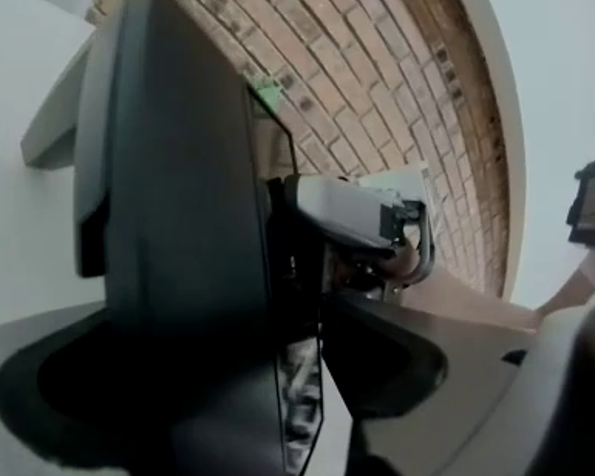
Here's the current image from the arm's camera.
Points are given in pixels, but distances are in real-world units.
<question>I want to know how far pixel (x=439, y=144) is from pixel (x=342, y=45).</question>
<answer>About 45.5 cm.</answer>
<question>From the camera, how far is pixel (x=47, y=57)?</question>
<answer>About 8.4 cm.</answer>
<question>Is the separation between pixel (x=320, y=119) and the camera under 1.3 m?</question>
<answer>Yes.</answer>
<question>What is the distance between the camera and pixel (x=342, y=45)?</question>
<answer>About 46.1 cm.</answer>
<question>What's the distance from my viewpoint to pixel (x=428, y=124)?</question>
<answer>About 65.2 cm.</answer>
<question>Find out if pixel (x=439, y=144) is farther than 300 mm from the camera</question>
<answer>Yes.</answer>
